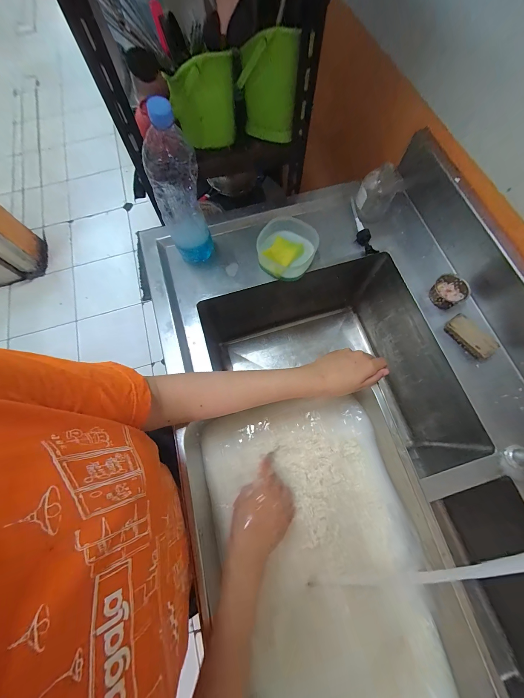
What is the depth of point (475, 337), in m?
0.54
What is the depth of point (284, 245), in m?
0.59
